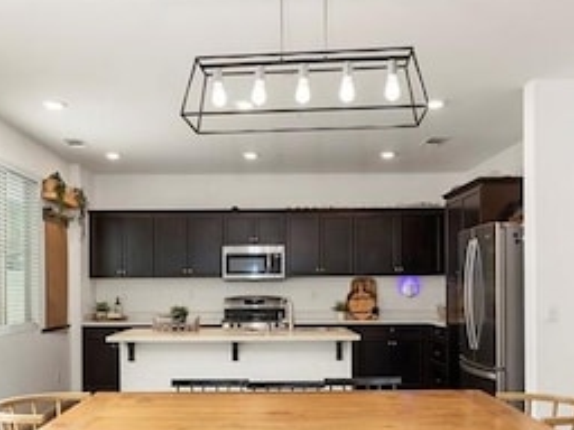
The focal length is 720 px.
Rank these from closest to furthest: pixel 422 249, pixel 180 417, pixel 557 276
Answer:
pixel 180 417 < pixel 557 276 < pixel 422 249

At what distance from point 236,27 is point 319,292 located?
4.93 meters

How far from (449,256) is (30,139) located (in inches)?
161

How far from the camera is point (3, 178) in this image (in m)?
5.83

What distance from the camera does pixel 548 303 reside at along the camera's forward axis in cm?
475

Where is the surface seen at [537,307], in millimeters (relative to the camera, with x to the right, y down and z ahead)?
(1618, 621, 4750)

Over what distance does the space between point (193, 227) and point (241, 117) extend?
258 centimetres

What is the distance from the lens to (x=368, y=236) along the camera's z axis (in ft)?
26.6

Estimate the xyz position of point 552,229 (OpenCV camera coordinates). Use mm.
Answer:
(1718, 112, 4806)

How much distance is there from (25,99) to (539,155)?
3.53 metres

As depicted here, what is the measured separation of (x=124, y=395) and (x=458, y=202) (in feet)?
13.9

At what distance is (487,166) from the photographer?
7888 millimetres

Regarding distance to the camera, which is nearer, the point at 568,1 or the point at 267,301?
the point at 568,1

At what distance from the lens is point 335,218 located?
318 inches

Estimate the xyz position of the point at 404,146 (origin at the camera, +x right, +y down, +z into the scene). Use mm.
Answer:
(1103, -627, 7007)

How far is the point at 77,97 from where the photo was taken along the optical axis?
502 centimetres

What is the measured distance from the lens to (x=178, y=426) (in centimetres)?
250

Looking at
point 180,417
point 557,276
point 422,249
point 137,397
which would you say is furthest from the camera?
point 422,249

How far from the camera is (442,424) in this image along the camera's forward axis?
2.58m

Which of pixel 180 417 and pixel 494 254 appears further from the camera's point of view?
pixel 494 254

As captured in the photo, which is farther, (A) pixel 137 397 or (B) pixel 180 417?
(A) pixel 137 397

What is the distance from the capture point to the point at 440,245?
319 inches

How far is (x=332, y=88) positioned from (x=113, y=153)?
2860mm
